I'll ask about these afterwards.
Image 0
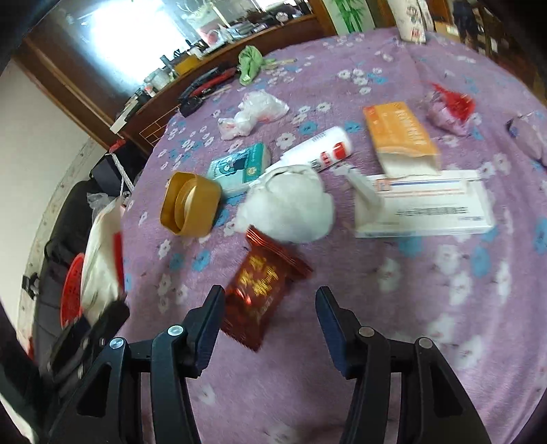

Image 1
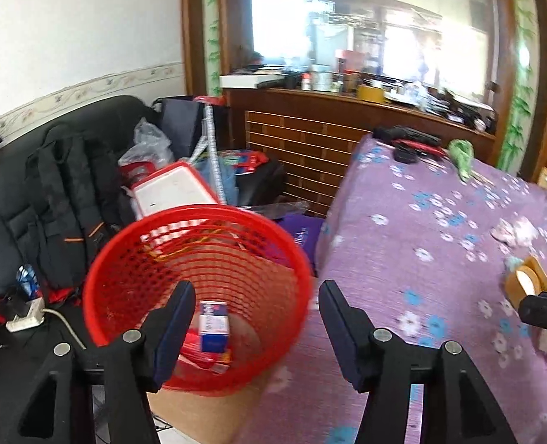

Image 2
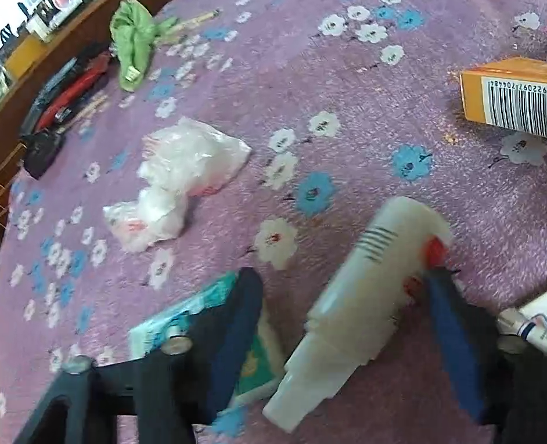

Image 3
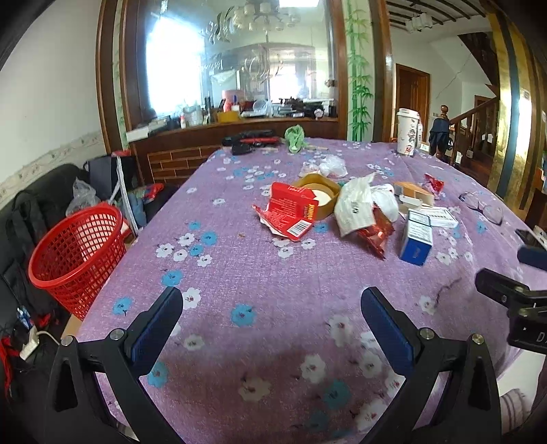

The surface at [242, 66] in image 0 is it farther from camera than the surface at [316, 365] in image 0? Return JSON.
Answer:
{"estimate": true}
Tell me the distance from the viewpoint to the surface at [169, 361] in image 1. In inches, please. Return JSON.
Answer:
{"estimate_in": 2.8}
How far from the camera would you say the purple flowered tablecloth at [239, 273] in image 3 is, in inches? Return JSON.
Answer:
{"estimate_in": 8.6}
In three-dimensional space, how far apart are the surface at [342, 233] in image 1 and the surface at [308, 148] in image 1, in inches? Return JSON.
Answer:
{"estimate_in": 30.1}
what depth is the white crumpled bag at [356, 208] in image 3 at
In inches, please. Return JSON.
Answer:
{"estimate_in": 8.8}
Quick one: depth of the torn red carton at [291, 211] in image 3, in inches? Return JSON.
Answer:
{"estimate_in": 11.0}
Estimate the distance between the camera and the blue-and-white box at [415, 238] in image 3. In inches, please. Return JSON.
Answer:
{"estimate_in": 7.9}
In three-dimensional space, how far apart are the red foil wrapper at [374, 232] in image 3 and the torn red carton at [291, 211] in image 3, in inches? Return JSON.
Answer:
{"estimate_in": 4.4}
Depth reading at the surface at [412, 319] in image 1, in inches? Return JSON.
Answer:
{"estimate_in": 8.3}
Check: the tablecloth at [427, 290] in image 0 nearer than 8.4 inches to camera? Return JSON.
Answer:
{"estimate": true}
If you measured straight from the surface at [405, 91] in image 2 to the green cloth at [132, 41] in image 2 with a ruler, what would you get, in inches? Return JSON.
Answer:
{"estimate_in": 14.2}
